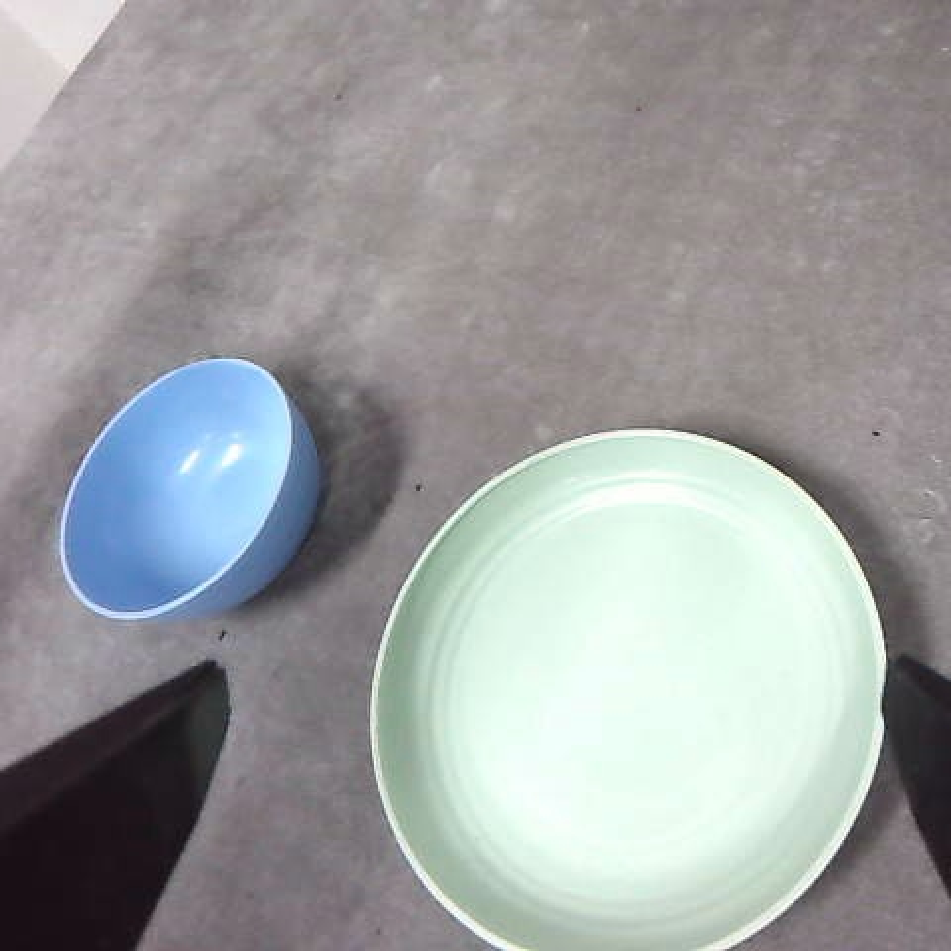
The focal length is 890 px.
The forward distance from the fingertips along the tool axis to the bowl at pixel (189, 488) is three hundred forty-two millimetres.
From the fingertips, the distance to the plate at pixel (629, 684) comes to two hundred thirty-one millimetres.
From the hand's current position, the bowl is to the left.
